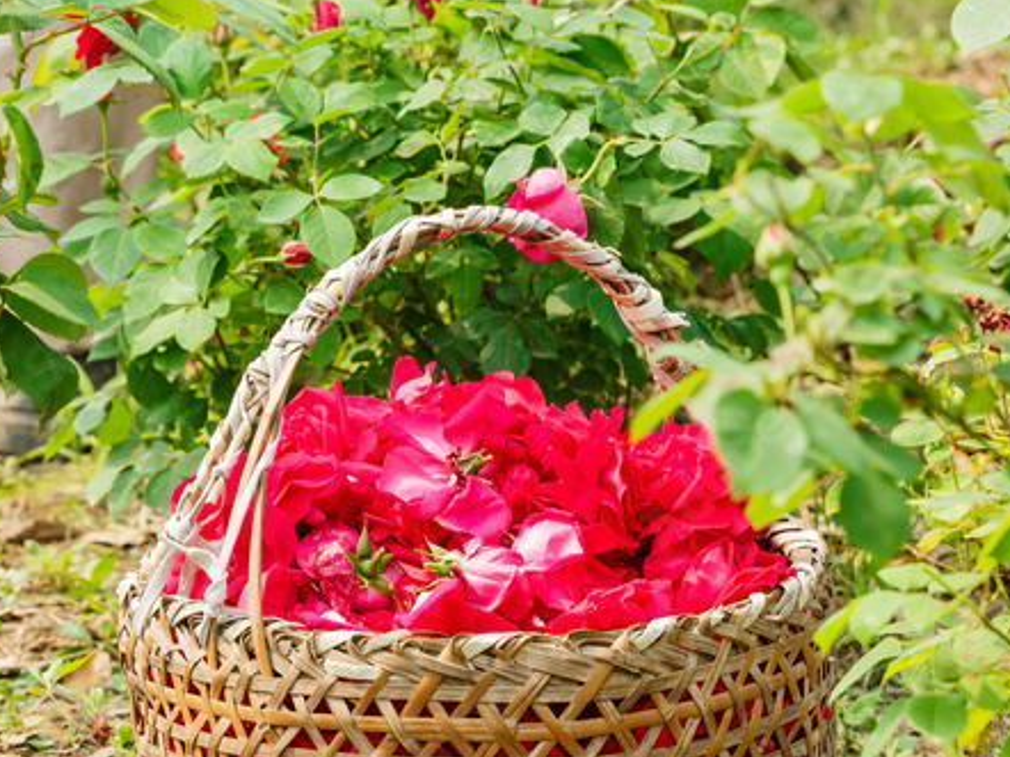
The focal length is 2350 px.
What depth would a depth sensor at the camera report for the basket rim at (476, 646) (m)?
1.16
Estimate the distance between the camera and the basket handle at (307, 330). Report lengths in m.
1.22
Let me know whether the wicker basket at (462, 707) is farther from the camera than 1.5 meters.
No
Say the depth of the pile of rose petals at (487, 515). Report lengths in m.
1.26
